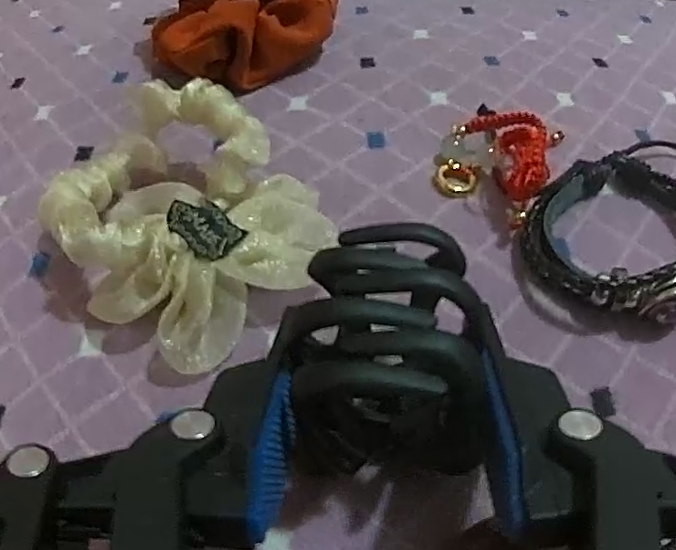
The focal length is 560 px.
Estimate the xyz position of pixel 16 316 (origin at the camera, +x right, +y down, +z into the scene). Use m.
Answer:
(-0.096, 0.016, 0.150)

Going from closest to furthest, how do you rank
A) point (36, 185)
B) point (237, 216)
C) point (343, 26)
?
point (237, 216)
point (36, 185)
point (343, 26)

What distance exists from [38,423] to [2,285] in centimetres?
5.0

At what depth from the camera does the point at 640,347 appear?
141 mm

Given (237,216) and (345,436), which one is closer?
(345,436)

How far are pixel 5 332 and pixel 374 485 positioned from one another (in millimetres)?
112

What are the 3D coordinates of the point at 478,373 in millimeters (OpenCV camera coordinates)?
(23, 17, 92)

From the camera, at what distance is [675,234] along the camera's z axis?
0.537ft

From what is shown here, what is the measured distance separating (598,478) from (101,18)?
0.973 feet

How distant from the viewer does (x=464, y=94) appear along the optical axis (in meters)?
0.21

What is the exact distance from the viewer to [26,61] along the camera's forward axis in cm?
23.3

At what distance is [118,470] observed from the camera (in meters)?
0.07

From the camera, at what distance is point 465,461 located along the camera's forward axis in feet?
0.37

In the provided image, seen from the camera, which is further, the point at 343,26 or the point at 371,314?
the point at 343,26

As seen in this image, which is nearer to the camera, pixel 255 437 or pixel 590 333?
pixel 255 437

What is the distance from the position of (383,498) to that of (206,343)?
0.06 metres

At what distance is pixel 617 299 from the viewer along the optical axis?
5.50 inches

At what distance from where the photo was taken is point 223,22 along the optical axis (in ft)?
0.62

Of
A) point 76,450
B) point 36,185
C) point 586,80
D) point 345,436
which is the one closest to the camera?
point 345,436

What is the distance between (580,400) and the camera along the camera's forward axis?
5.25 inches

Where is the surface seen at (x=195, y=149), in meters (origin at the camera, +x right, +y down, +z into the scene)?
(-0.050, -0.043, 0.190)

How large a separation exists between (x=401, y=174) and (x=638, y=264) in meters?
0.08
